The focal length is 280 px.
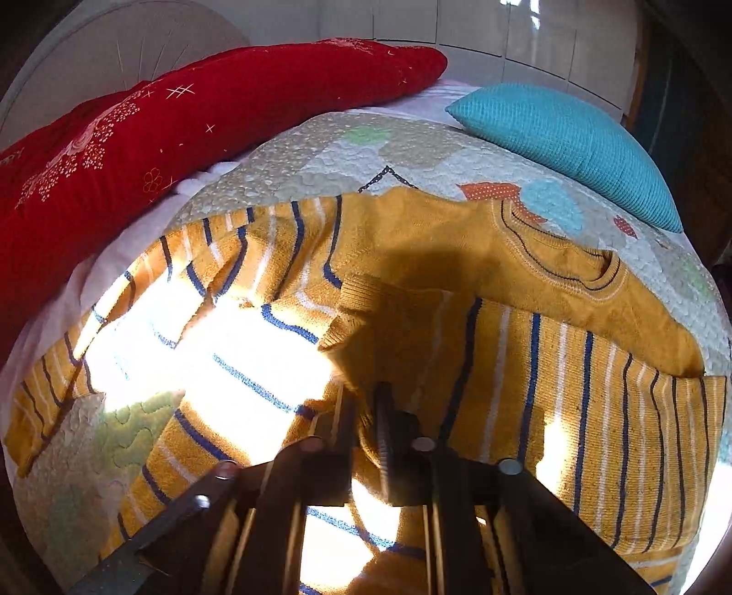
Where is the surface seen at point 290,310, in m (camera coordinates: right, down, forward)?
(-0.041, -0.003, 0.160)

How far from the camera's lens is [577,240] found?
0.225 meters

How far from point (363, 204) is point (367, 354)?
14.0cm

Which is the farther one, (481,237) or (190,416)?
(481,237)

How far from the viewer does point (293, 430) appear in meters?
0.123

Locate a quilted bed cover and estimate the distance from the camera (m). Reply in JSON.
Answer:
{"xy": [320, 164], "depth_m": 0.289}

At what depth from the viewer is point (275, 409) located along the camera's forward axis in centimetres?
12.9

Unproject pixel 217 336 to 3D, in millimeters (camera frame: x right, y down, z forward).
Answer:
(-88, 13, 158)

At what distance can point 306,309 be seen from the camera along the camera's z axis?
16.0 cm

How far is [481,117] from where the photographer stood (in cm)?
29.5

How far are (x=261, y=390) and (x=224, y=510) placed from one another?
8.5cm

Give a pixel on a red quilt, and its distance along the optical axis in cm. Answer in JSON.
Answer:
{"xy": [182, 137], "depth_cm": 24.3}

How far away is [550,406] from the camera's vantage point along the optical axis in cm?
12.0

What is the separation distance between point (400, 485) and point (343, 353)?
6.2 centimetres

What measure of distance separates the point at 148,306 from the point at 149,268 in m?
0.030

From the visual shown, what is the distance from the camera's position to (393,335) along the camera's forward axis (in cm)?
14.4

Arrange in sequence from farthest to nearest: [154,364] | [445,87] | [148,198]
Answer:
[445,87], [148,198], [154,364]

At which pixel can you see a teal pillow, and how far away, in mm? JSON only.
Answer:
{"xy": [571, 142], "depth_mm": 254}

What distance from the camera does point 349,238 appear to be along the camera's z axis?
0.196 meters

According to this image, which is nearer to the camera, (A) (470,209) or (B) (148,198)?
(A) (470,209)
